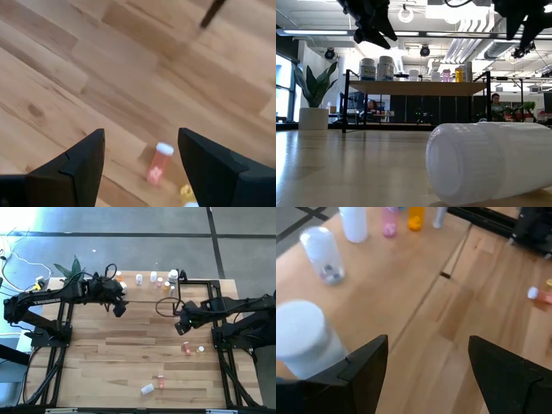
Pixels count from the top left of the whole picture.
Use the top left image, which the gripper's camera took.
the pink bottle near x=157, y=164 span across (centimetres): 2.5
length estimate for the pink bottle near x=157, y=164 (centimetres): 7.4
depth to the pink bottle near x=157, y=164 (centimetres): 31.2
